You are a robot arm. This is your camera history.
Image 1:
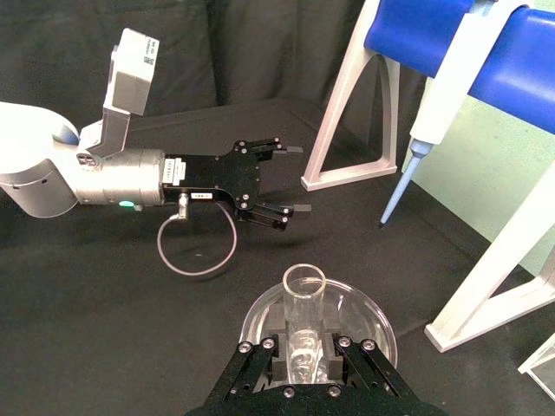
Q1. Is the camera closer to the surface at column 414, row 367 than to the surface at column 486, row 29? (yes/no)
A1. No

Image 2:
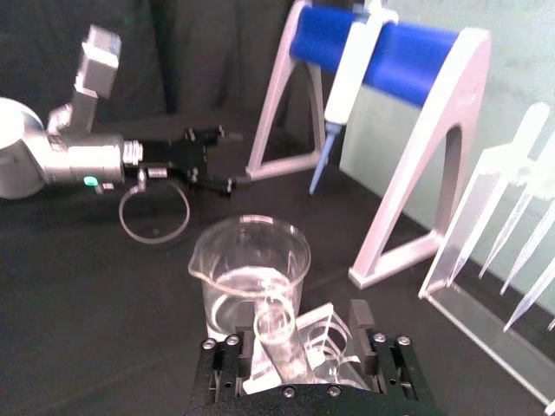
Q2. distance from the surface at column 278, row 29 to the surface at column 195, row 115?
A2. 287 millimeters

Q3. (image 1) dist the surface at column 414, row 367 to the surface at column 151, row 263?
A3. 302 millimeters

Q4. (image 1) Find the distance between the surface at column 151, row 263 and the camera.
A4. 402 millimeters

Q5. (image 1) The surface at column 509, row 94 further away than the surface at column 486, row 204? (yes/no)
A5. No

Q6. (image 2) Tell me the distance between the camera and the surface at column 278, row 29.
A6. 809 millimeters

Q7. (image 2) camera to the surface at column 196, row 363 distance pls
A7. 321 millimeters

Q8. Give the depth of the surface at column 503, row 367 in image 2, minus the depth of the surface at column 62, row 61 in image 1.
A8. -264 millimeters

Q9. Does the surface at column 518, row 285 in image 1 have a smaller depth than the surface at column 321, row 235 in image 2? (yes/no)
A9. Yes

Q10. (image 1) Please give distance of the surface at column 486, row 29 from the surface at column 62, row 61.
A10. 652 millimeters

